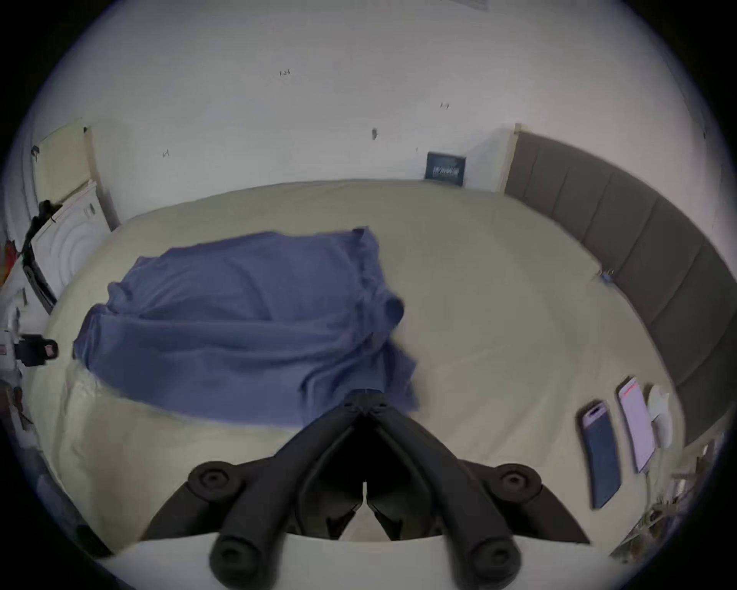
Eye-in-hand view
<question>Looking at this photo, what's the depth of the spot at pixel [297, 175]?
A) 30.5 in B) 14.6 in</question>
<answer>A)</answer>
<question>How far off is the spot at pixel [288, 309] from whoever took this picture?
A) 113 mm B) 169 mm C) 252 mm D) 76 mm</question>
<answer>C)</answer>
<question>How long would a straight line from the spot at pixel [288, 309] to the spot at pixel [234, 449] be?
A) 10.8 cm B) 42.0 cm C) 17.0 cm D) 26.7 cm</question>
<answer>C)</answer>
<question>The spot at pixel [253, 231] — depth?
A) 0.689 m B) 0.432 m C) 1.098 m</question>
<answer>B)</answer>
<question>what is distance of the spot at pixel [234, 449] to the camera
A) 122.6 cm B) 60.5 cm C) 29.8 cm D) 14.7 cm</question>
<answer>D)</answer>
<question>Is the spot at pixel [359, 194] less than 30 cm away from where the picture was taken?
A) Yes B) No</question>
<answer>B)</answer>
